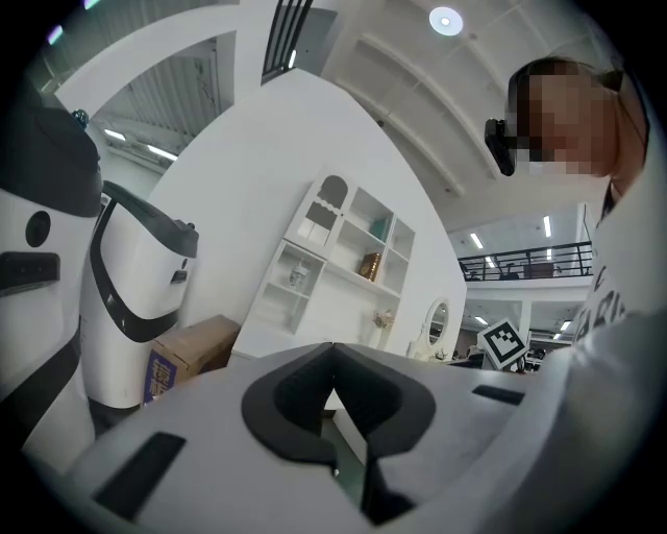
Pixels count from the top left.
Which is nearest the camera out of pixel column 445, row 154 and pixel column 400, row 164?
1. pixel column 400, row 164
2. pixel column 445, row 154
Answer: 1
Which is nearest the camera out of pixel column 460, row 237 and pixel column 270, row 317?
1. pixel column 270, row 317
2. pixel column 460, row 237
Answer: 1
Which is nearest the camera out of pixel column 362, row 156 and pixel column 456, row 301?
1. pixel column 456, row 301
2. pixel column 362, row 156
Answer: 2
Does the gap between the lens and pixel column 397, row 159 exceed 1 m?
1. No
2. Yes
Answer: 2
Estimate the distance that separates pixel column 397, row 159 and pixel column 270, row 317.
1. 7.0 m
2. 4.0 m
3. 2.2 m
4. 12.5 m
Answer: 3
